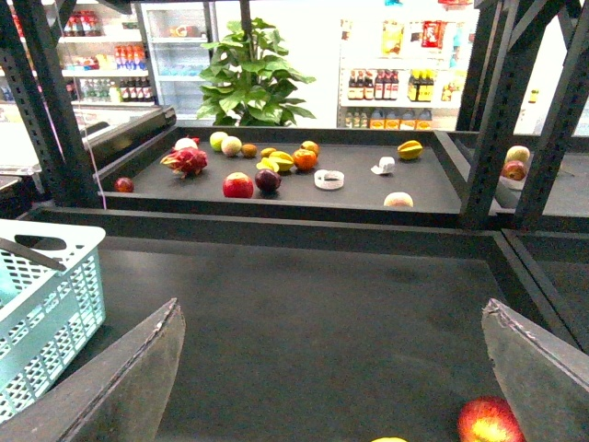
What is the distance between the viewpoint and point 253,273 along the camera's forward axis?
0.81 meters

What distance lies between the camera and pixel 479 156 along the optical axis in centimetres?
76.4

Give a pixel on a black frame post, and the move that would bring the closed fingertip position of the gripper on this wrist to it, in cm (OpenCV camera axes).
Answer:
(55, 110), offset (-57.5, -29.4, 75.9)

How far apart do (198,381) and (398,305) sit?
390mm

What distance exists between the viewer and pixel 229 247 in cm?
89.5

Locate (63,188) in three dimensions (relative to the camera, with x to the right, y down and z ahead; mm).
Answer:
(-603, -96, 944)

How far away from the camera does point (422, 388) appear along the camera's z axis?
0.56m

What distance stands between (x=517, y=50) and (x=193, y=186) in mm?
937

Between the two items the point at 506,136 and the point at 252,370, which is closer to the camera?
the point at 252,370

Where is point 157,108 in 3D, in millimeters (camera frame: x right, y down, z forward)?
(-596, -508, 1582)

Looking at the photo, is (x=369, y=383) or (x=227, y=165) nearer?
(x=369, y=383)

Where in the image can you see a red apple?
(488, 423)

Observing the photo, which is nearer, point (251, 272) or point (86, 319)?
point (86, 319)

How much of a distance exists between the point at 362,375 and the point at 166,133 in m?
1.28

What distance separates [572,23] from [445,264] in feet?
1.80

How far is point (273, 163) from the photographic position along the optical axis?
1275 mm

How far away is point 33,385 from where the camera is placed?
0.54 metres

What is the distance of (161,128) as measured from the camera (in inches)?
59.86

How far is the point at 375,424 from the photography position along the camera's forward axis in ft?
1.69
